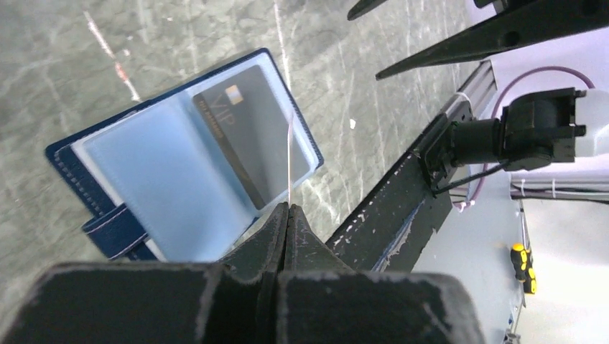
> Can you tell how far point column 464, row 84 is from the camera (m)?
approx. 0.543 m
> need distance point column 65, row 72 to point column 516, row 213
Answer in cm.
approx. 86.6 cm
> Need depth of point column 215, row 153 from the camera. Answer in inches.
approx. 7.6 in
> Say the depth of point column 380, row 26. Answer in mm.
approx. 353 mm
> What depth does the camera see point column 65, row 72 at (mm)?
approx. 154 mm
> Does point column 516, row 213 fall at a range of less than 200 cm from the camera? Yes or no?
yes
